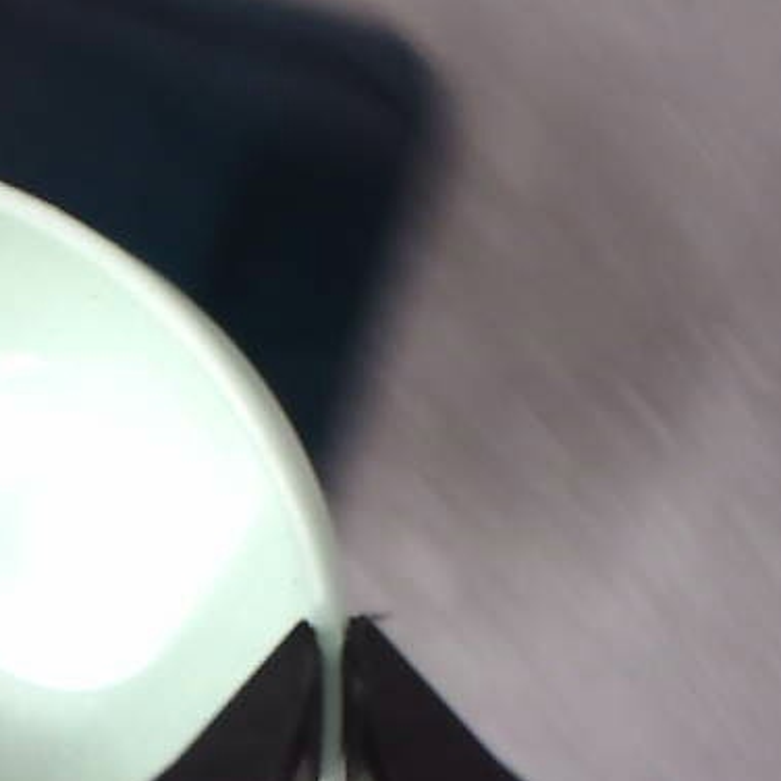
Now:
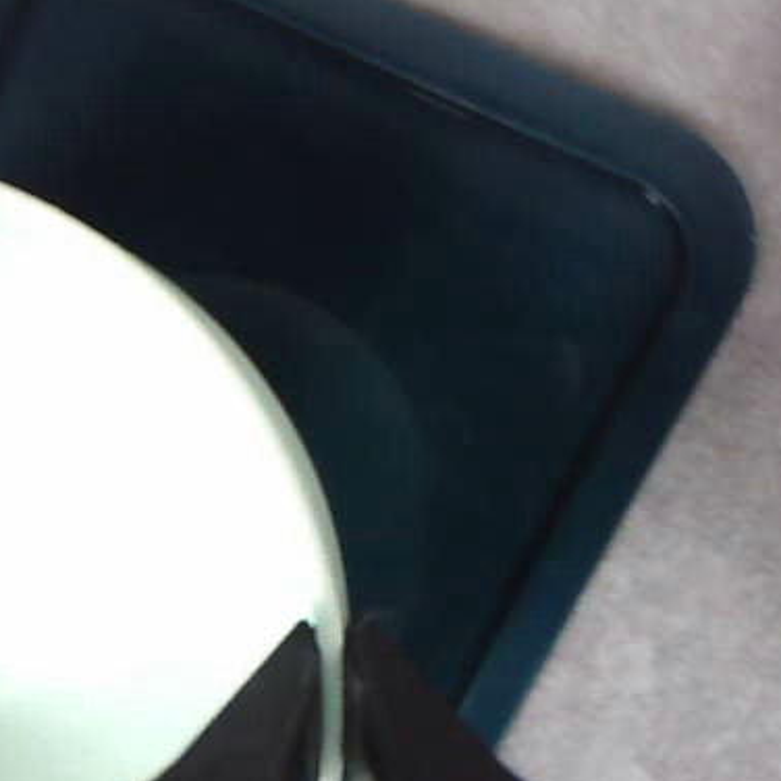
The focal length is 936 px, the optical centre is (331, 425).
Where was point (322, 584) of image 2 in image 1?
moved
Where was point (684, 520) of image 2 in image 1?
[453, 325]
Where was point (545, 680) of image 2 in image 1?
[372, 445]
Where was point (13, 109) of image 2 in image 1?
[2, 105]
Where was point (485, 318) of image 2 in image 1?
[312, 205]
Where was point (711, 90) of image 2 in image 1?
[443, 43]
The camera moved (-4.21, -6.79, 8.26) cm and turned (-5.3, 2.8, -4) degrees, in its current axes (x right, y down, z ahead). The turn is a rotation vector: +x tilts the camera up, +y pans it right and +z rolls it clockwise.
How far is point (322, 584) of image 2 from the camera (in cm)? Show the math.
Match in image 1: it moved, so can't triangulate
Depth by eye ~ 11.4 cm
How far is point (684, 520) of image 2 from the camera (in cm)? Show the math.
Match in image 1: (453, 325)
Lens distortion: small
Without the rotation = (453, 325) rotated by (5.3, -2.8, 4) degrees = (418, 244)
Parallax in y = 244 - 520 = -276 px
Pixels from centre = 244 - 425 = -181 px
Depth = (focal length * move down - pixels from centre * move ahead) / parallax = (936 * (-6.79) - (-181) * 8.26) / (-276) = (-6355.44 - (-1495.06)) / (-276) = -4860.38 / (-276) = 17.6 cm
